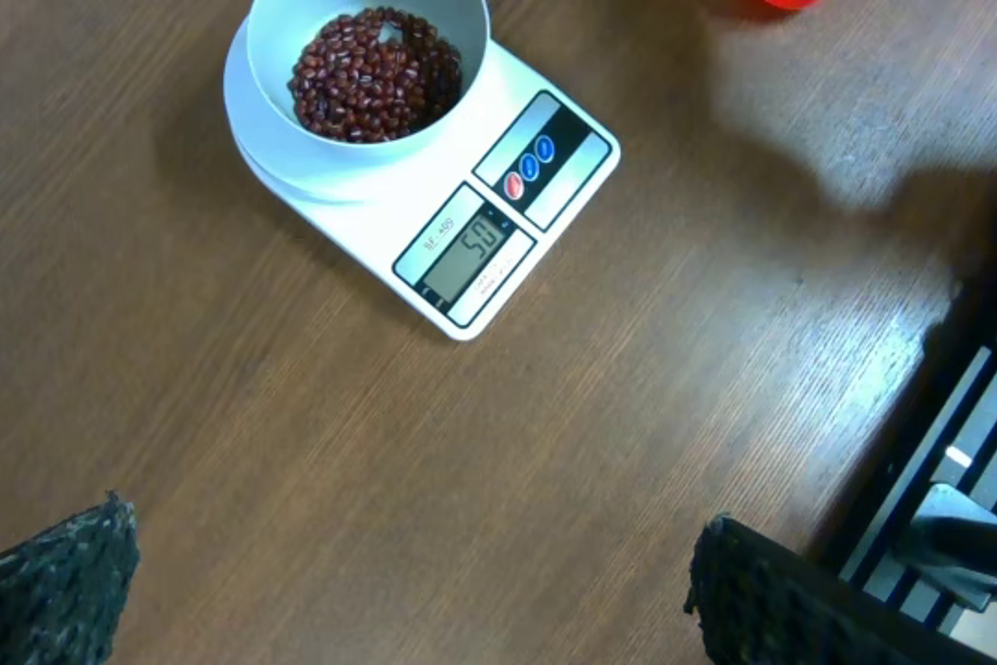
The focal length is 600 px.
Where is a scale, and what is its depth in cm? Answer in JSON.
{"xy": [449, 215], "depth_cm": 34.3}
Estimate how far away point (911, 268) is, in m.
0.351
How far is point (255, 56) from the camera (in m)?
0.296
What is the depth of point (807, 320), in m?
0.349
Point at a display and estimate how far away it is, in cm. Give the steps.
Pixel: (469, 252)
Endpoints: (436, 292), (493, 224)
Size in the image = √((493 − 436)² + (292 − 224)²) = 89 px
Actual size ≈ 5.1 cm
Depth = focal length × actual size ÷ size in the image = 600 × 5.1 ÷ 89 = 34.4 cm
